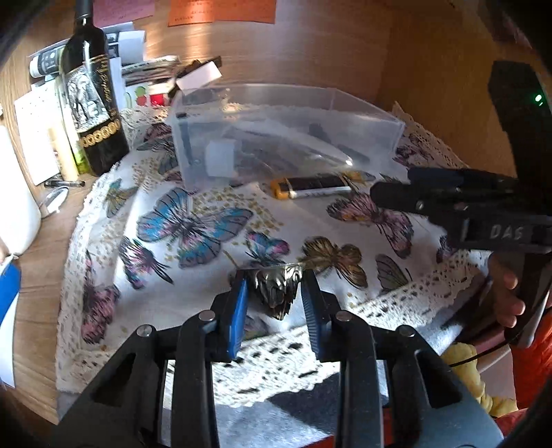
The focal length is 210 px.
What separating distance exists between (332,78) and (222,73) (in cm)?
25.3

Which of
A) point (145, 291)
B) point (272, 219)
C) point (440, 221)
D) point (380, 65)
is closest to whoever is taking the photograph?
point (440, 221)

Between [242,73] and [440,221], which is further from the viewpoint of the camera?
[242,73]

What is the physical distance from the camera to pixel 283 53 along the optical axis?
0.337 metres

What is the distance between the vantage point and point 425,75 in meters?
0.296

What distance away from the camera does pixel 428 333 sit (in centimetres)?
10.3

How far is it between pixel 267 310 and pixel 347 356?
68mm

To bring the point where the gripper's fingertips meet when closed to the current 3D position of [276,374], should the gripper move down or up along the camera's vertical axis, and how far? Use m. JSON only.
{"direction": "down", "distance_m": 0.044}

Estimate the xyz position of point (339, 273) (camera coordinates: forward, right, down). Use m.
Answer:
(0.139, 0.044, 0.035)

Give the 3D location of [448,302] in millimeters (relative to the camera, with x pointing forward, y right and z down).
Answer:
(118, 137, 64)

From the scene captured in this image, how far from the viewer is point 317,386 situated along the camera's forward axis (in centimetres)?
8.6

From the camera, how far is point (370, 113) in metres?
0.245

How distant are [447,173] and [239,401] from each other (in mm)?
170

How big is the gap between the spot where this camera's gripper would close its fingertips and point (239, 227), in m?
0.053

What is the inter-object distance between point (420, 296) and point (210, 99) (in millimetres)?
354

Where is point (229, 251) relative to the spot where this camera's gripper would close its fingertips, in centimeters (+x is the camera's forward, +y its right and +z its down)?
(1.6, -3.3, -1.5)

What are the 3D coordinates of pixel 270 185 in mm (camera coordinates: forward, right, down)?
(201, -5, -36)

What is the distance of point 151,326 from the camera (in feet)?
0.215

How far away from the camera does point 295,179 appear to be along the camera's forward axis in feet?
0.658

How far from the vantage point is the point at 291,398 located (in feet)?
0.263

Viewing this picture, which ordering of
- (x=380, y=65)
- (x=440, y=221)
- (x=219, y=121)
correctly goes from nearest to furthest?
1. (x=440, y=221)
2. (x=219, y=121)
3. (x=380, y=65)

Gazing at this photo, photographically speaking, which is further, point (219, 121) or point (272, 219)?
point (272, 219)

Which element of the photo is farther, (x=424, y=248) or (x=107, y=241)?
(x=424, y=248)

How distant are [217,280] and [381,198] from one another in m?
0.119

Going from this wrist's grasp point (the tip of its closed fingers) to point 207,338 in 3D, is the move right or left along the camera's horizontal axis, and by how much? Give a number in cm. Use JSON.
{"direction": "left", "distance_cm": 2.6}

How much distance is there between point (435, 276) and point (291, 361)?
13.6cm

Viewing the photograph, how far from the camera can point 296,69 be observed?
0.370 meters
